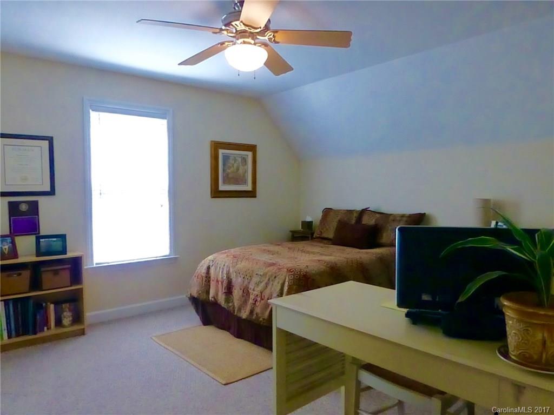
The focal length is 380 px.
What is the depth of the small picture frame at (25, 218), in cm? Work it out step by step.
Endpoints: (23, 200), (23, 235)
True size ≈ 30.5 cm
Apparent size = 235 - 200 = 35 px
Depth = focal length × true size / apparent size = 380 × 30.5 / 35 = 331.1 cm
